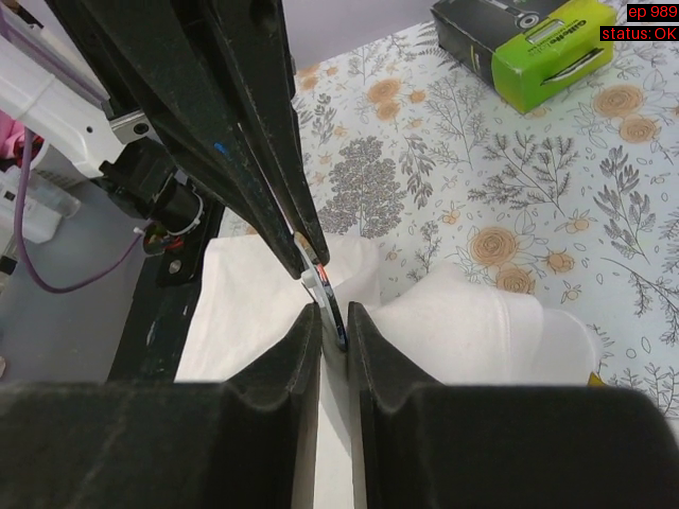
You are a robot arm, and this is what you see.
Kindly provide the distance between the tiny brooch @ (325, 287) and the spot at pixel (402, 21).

Roughly 59.8 centimeters.

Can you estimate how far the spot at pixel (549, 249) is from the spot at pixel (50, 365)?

Roughly 64.2 centimeters.

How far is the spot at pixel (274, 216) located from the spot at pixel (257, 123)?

Roughly 3.0 centimeters.

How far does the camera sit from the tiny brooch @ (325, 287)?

Roughly 13.5 centimeters.

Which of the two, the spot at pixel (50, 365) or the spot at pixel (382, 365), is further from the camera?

The spot at pixel (50, 365).

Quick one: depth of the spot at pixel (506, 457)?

Roughly 3.1 centimeters.

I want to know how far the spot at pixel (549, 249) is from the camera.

Roughly 34.2 centimeters.

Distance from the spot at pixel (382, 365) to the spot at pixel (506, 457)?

Roughly 5.8 centimeters.

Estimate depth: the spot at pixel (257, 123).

Roughly 12.9 centimeters.

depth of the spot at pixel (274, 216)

Roughly 13.7 centimeters.

